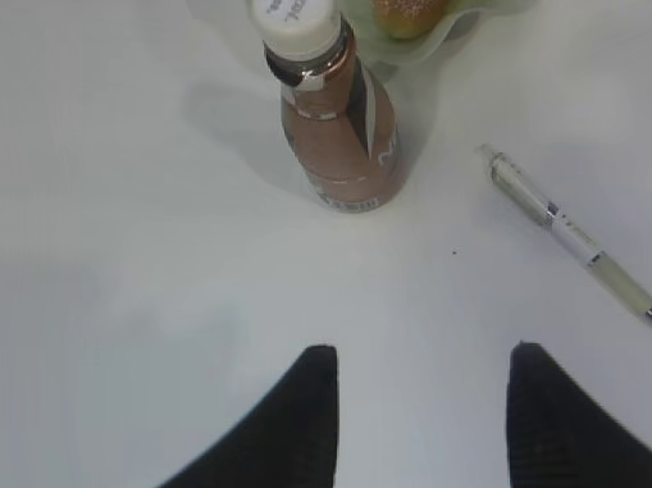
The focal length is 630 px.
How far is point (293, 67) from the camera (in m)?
0.249
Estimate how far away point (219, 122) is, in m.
0.408
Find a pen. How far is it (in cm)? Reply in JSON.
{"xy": [507, 177], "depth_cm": 37.6}
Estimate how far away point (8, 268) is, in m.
0.388
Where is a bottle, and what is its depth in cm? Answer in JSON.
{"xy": [337, 109], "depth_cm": 27.7}
